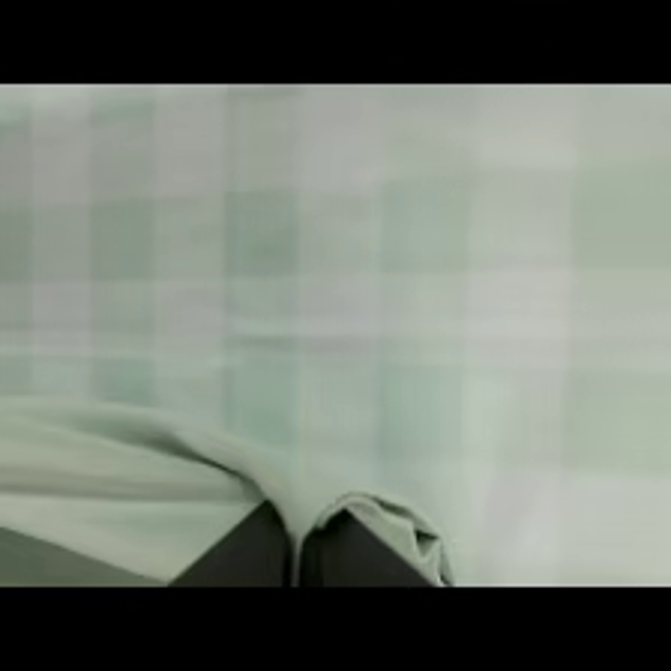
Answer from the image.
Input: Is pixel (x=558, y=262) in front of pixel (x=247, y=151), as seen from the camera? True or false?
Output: true
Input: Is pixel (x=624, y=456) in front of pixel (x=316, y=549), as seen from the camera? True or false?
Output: false
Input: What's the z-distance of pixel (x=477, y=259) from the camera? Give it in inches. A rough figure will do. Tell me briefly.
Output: 12 inches or so.
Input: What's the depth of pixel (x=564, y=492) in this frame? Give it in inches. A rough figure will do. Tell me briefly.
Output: Roughly 11 inches.
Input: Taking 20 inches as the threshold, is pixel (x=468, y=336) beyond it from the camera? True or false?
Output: false
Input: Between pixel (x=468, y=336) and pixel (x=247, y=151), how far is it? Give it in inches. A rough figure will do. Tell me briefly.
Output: About 6 inches.
